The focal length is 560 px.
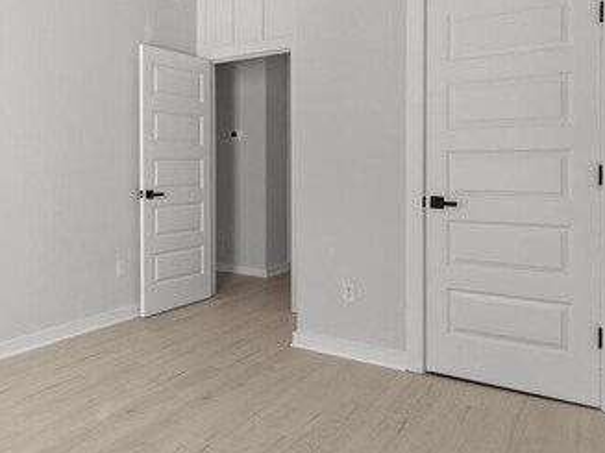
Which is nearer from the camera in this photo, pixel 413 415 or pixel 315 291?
pixel 413 415

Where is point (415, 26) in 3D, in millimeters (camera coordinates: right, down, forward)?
(607, -1113, 3138)

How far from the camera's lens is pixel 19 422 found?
96.2 inches

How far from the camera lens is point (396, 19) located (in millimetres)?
3208

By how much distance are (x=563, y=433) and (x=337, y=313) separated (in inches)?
50.7

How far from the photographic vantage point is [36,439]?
231 cm

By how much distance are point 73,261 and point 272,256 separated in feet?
8.63

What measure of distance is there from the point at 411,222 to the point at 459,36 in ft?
3.40

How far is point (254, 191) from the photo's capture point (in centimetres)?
591

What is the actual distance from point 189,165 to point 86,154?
39.4 inches

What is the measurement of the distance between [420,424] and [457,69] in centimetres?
178

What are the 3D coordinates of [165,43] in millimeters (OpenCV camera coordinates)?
(-1116, -1498, 4308)

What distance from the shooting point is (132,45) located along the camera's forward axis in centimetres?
399

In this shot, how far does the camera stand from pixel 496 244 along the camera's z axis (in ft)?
10.2

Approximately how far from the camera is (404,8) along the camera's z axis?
3.18m

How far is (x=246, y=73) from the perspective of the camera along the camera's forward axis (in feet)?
19.0

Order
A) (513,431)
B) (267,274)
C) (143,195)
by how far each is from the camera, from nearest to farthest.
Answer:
(513,431), (143,195), (267,274)

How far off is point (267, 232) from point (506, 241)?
3.11 metres

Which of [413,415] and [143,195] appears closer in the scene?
[413,415]

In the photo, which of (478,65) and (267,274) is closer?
(478,65)

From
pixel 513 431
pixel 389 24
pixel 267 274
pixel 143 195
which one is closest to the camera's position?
pixel 513 431

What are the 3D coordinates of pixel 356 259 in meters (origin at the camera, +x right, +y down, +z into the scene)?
(0.30, 0.19, 3.50)

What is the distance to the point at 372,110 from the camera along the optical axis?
333 centimetres
